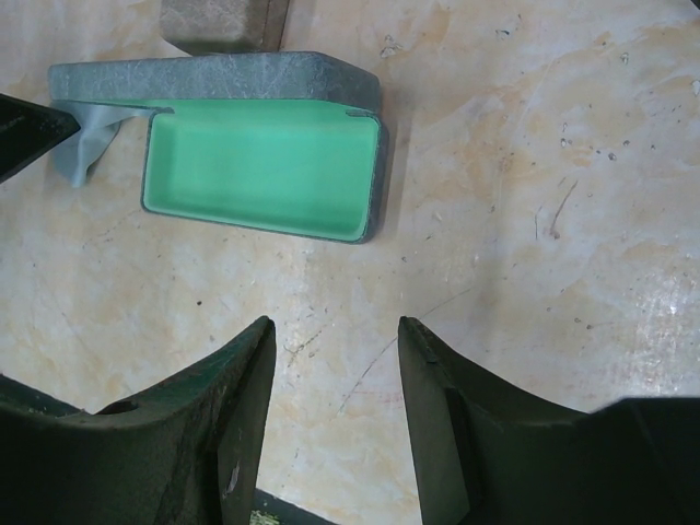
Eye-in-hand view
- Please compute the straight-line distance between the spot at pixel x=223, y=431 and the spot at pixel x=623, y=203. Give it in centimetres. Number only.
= 18.6
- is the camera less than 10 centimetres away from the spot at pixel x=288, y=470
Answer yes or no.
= no
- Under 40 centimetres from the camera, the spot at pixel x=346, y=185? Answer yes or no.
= yes
